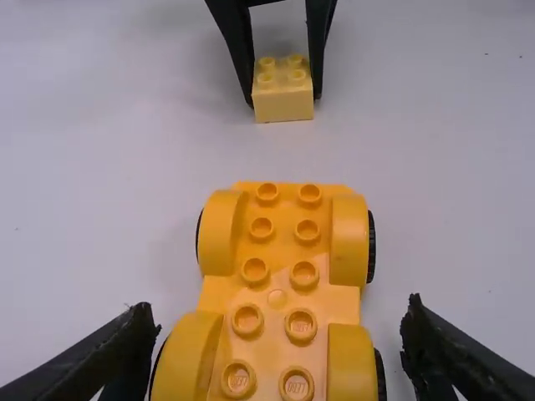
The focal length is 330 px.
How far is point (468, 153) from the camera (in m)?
0.158
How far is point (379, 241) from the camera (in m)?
0.134
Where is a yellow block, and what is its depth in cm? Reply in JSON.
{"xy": [282, 96], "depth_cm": 17.1}
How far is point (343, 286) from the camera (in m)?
0.102
